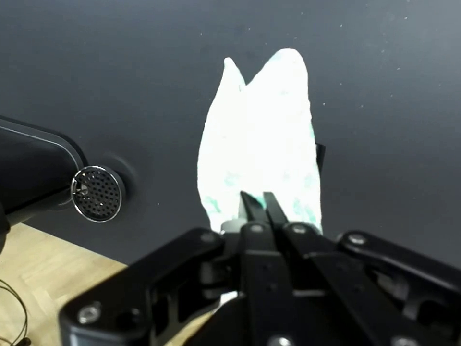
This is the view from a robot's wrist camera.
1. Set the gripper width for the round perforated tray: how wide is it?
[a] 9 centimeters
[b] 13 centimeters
a
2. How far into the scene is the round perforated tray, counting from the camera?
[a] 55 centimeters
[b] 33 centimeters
a
